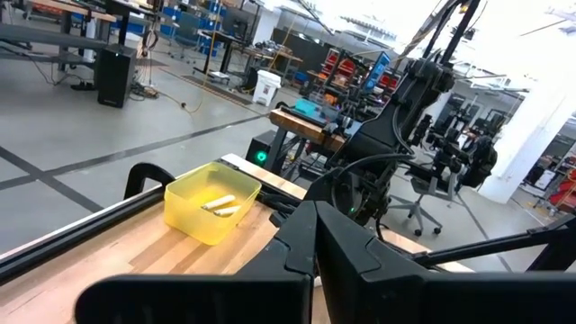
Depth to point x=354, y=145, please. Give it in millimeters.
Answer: It's about 429mm away.
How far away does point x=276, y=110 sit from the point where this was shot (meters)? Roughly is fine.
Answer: 1.80m, roughly.
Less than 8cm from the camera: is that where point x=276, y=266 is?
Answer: yep
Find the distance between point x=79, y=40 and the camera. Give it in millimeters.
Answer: Somewhere near 3158mm.
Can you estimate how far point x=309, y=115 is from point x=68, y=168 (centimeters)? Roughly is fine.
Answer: Around 167cm, point to point.
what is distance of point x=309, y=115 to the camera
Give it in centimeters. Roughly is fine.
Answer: Depth: 193cm.
